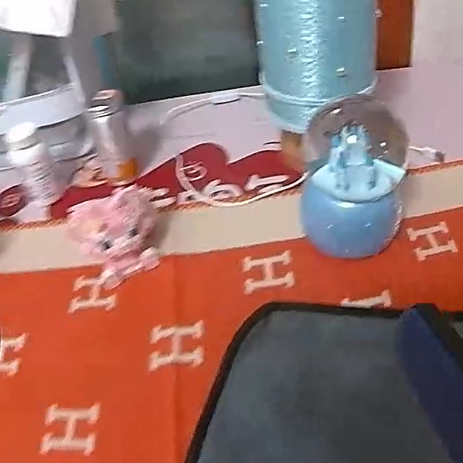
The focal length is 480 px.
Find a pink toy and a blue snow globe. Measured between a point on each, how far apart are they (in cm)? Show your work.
Pink toy: pixel (115, 232), depth ≈ 44.0 cm
Blue snow globe: pixel (355, 193), depth ≈ 40.8 cm
Difference in the image plane ≈ 22.0 cm
Depth difference = 44.0 - 40.8 = 3.2 cm
Straight-line distance = √(difference in the image plane² + depth difference²) = √(22.0² + 3.2²) = 22.2 cm
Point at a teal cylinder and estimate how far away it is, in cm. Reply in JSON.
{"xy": [312, 42], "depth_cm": 44.1}
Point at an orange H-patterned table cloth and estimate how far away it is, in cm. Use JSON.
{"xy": [119, 344], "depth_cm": 40.8}
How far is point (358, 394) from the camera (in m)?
0.325
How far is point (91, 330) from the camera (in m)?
0.424
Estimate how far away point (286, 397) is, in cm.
33.6
